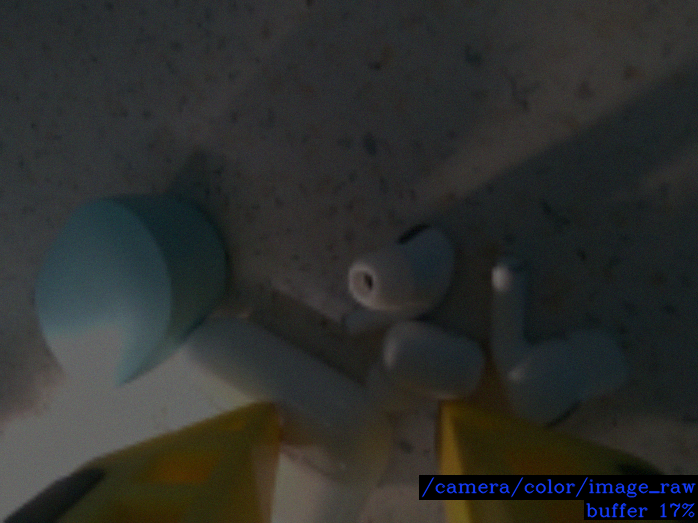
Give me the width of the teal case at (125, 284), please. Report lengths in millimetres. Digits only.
57

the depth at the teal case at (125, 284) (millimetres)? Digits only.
99

